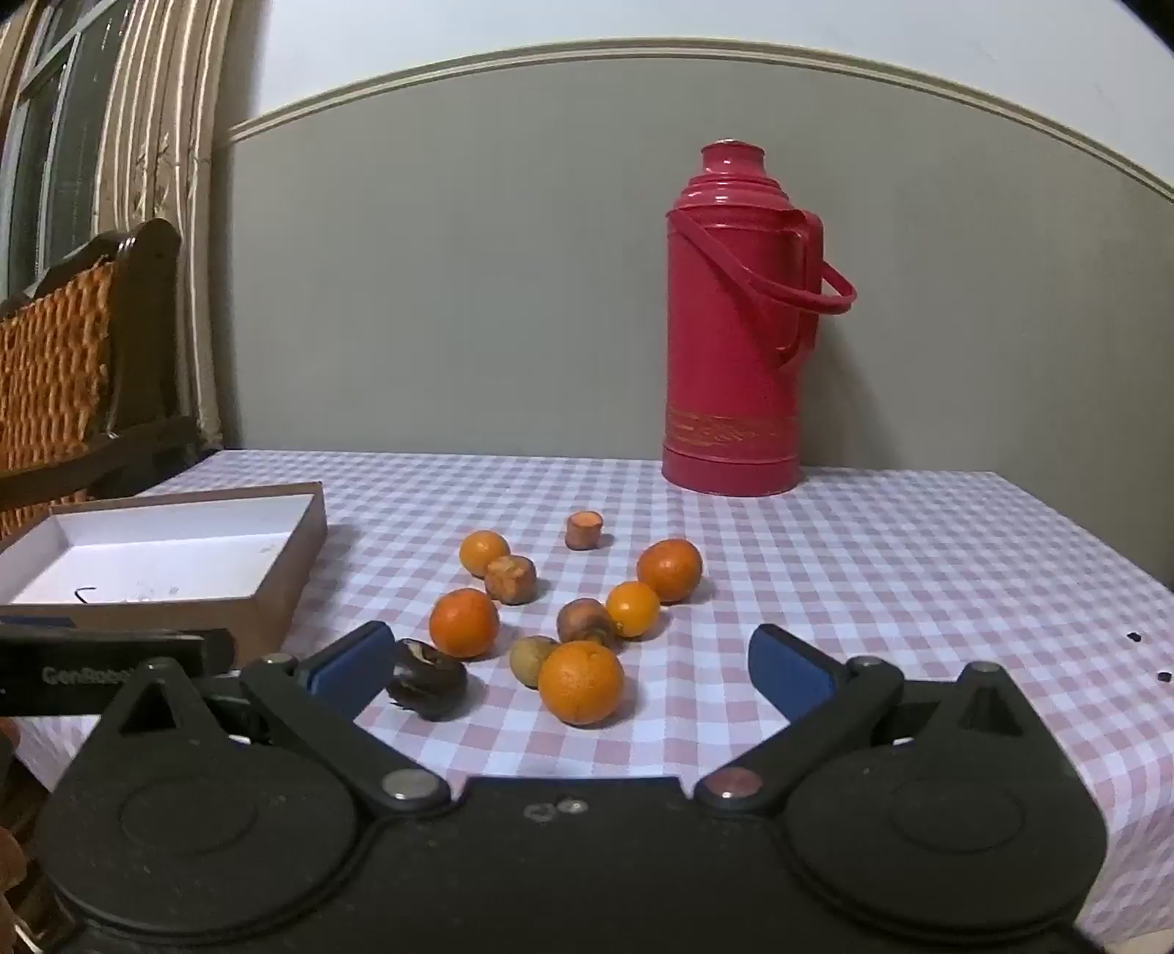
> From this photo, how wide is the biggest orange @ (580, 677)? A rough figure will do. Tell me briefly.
Maybe 4 centimeters.
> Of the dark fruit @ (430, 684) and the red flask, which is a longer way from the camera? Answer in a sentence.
That's the red flask.
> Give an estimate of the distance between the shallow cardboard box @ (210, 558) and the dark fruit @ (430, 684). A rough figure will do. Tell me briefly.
Around 28 centimeters.
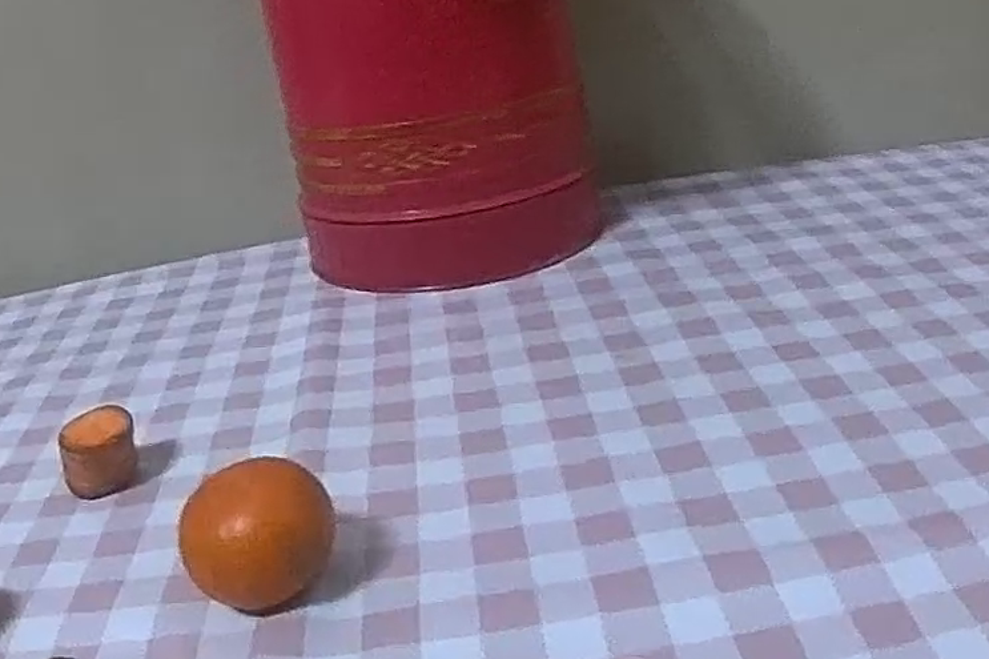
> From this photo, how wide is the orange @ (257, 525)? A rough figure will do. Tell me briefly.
Maybe 4 centimeters.
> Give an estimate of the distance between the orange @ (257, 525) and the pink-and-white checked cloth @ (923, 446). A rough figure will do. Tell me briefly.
Around 20 centimeters.
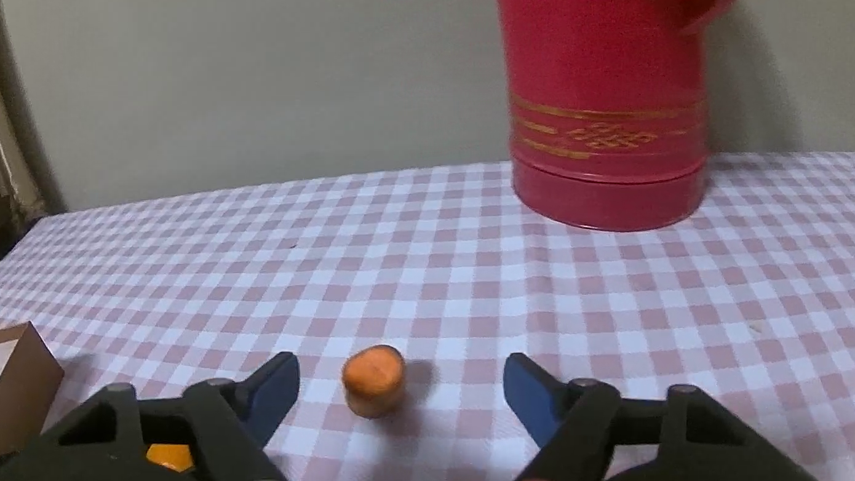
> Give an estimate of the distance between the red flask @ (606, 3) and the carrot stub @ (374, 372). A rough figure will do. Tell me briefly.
Around 22 centimeters.
